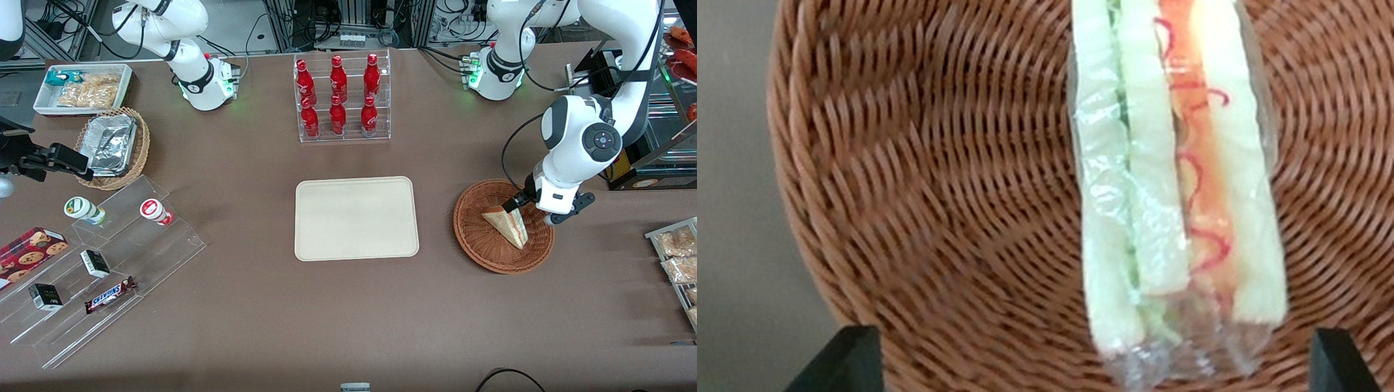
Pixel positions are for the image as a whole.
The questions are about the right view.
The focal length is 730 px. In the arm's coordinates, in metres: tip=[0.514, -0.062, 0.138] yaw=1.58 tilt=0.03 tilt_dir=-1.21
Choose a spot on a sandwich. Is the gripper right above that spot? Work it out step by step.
Sandwich: at (1170, 150)
Going straight down, the gripper lands at: (1106, 315)
Error right in the image ≈ 0.015 m
Error up in the image ≈ 0.035 m
Image right, in the arm's axes = (cos(yaw), sin(yaw)) = (cos(1.58), sin(1.58)) = (-0.009, 1.000)
Image up, in the arm's axes = (-sin(yaw), cos(yaw)) = (-1.000, -0.009)
Move = error right × image right + error up × image up = 0.015 × (-0.009, 1.000) + 0.035 × (-1.000, -0.009) = (-0.035, 0.015) m
New position = tip + move = (0.514, -0.062) + (-0.035, 0.015) = (0.479, -0.047) m
Distance to move = √((-0.035)² + 0.015²) = 0.038 m
Lined up (within 0.02 m)? 0.038 ≥ 0.02, so no
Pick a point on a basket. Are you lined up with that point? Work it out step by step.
Basket: at (926, 21)
Going straight down, the gripper lands at: (1106, 315)
Error right in the image ≈ -0.078 m
Error up in the image ≈ 0.064 m
Image right, in the arm's axes = (cos(yaw), sin(yaw)) = (cos(1.58), sin(1.58)) = (-0.009, 1.000)
Image up, in the arm's axes = (-sin(yaw), cos(yaw)) = (-1.000, -0.009)
Move = error right × image right + error up × image up = -0.078 × (-0.009, 1.000) + 0.064 × (-1.000, -0.009) = (-0.063, -0.079) m
New position = tip + move = (0.514, -0.062) + (-0.063, -0.079) = (0.451, -0.141) m
Distance to move = √((-0.063)² + (-0.079)²) = 0.101 m
Lined up (within 0.02 m)? 0.101 ≥ 0.02, so no
